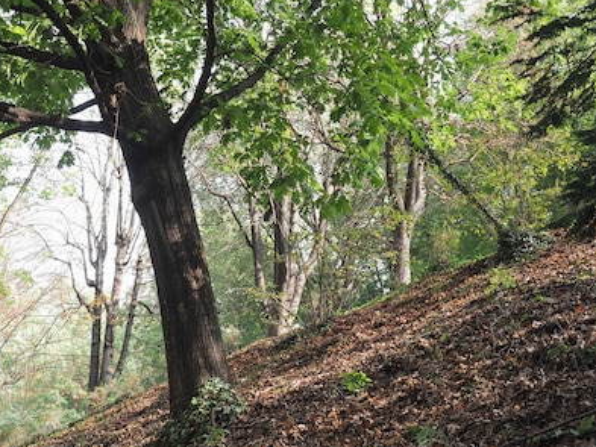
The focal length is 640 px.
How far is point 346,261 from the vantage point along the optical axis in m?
10.7

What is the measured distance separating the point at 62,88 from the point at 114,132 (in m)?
0.95

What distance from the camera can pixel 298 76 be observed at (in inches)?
239

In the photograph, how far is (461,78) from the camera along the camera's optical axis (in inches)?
469

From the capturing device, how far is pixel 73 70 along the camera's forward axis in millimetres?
7162

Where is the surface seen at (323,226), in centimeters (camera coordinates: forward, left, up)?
(1243, -51, -5)

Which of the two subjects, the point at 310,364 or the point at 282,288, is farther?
the point at 282,288

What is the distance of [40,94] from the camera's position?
22.1 feet

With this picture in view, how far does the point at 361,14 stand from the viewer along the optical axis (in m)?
6.24

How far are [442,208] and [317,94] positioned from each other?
52.6 feet

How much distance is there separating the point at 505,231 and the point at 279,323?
4.97 meters

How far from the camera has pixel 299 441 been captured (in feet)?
18.0

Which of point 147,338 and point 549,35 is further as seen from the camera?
point 147,338

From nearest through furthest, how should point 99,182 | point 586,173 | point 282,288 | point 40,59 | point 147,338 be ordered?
point 586,173 < point 40,59 < point 282,288 < point 99,182 < point 147,338

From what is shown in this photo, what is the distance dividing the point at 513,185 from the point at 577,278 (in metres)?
5.81

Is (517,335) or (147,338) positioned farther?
(147,338)

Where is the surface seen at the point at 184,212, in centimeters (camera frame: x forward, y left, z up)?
(672, 115, 11)

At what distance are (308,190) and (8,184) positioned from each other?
12.7 m

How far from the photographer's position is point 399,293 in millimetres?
10667

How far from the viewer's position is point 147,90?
22.0 ft

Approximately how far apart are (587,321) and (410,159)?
7371 millimetres

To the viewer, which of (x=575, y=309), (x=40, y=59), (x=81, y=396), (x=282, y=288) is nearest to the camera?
(x=575, y=309)

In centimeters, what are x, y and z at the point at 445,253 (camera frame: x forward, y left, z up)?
(1942, -452, -93)
